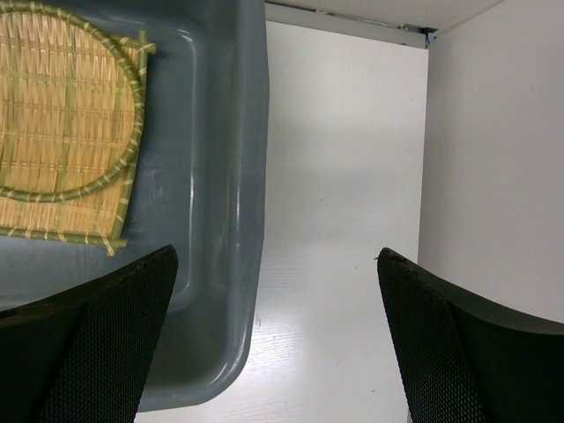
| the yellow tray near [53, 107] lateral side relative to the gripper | Left |
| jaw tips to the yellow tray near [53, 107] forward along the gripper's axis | 19.8 cm |
